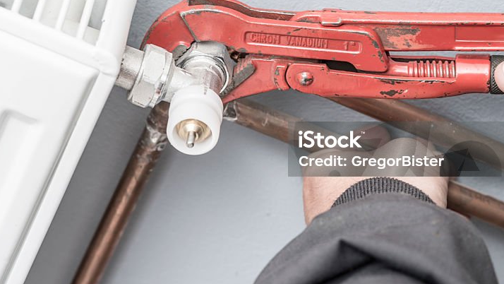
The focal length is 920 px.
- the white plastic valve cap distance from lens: 20.6 in
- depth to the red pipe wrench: 21.8 in
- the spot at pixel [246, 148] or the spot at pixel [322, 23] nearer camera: the spot at pixel [322, 23]
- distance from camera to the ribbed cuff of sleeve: 21.8 in
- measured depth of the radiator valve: 21.1 in
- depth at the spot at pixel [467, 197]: 26.1 in
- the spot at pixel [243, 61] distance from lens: 22.5 in
